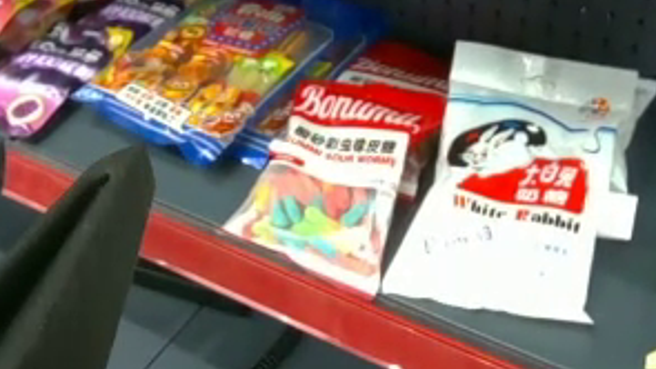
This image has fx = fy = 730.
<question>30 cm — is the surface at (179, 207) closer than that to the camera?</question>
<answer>Nope.</answer>
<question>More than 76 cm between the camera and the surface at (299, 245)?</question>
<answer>Nope.</answer>
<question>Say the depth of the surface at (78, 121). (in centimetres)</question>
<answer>~65.2 cm.</answer>
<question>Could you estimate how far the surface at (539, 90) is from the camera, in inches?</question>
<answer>~22.1 in.</answer>
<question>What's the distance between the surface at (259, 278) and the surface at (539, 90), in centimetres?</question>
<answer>~25.9 cm.</answer>
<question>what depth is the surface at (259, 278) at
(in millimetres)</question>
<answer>~535 mm.</answer>
